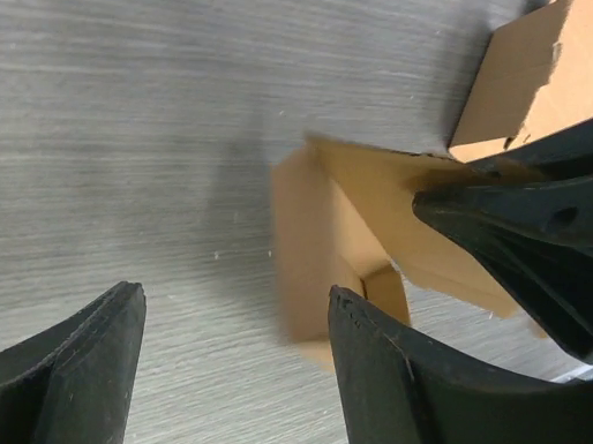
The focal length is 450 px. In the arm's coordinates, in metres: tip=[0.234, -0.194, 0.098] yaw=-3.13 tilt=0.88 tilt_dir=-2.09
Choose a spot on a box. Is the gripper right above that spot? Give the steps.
Box: pixel (546, 72)
Spot straight below the gripper: (145, 254)
Offset right in the picture ≈ 0.227 m
Offset up in the picture ≈ 0.099 m
Picture right, in the arm's axes = (cos(yaw), sin(yaw)) = (cos(-3.13), sin(-3.13)) = (-1.000, -0.012)
Picture up, in the arm's axes = (-sin(yaw), cos(yaw)) = (0.012, -1.000)
Move = offset right × picture right + offset up × picture up = 0.227 × (-1.000, -0.012) + 0.099 × (0.012, -1.000) = (-0.226, -0.102) m
New position = tip + move = (0.234, -0.194) + (-0.226, -0.102) = (0.008, -0.296) m
Length of the move = √((-0.226)² + (-0.102)²) = 0.248 m
Lined up (within 0.02 m)? 0.248 ≥ 0.02, so no
